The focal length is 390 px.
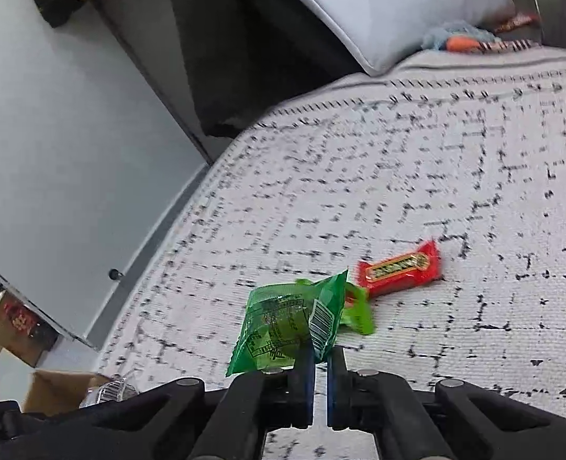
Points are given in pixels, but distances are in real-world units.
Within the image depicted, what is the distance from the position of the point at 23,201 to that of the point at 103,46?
2.166 feet

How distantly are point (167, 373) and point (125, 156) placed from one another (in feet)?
4.12

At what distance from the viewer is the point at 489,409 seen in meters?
0.07

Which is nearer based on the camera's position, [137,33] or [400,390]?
[400,390]

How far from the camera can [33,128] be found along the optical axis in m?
1.15

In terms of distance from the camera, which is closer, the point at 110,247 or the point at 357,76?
the point at 357,76

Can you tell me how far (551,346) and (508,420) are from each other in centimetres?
15.8

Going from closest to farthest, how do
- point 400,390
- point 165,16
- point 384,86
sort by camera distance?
point 400,390
point 384,86
point 165,16

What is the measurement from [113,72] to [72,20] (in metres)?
0.29

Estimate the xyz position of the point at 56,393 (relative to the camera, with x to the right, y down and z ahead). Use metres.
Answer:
(-0.244, 0.164, 0.338)

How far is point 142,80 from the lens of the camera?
1.46 metres

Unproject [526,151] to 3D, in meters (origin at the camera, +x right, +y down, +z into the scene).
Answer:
(0.214, -0.074, 0.295)

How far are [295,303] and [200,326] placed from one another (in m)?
0.25

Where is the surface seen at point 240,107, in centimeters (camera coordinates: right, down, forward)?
(-7.0, -19.6, 60.6)

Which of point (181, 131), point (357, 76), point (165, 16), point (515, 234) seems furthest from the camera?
point (181, 131)

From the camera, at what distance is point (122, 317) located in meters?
0.46

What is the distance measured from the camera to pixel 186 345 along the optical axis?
0.37 metres

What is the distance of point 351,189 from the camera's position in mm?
389

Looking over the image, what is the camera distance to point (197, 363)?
345mm

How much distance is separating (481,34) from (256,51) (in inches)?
12.79

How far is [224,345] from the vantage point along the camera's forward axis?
339 millimetres

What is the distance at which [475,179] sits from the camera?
313mm

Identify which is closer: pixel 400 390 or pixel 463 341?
pixel 400 390
